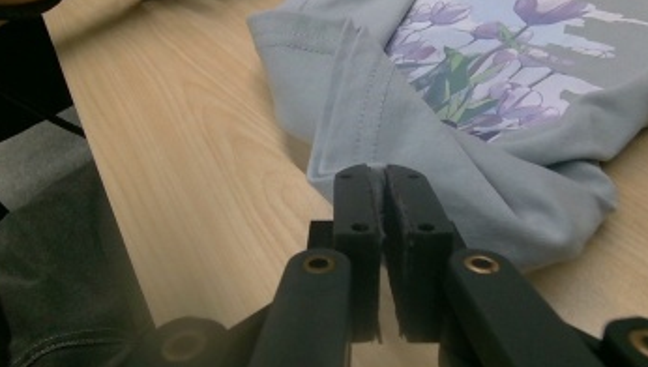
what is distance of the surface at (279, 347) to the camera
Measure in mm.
53
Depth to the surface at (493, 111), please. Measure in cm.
17.4
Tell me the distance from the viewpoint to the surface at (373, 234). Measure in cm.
7.6
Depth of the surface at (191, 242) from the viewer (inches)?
7.3
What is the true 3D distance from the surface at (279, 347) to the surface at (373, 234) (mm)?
30
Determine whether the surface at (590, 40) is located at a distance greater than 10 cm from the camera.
Yes.
